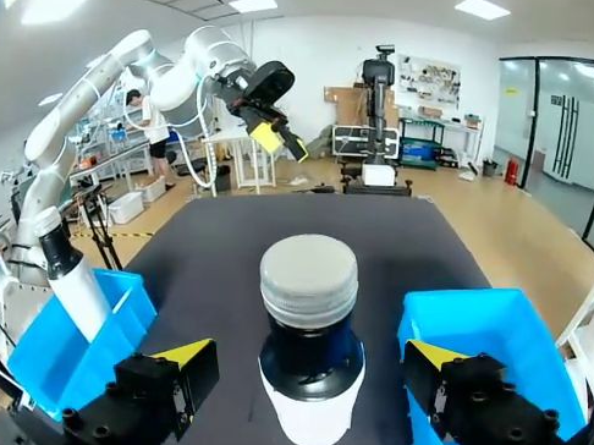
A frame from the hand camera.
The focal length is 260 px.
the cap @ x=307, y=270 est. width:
0.036 m
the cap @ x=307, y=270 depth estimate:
0.098 m
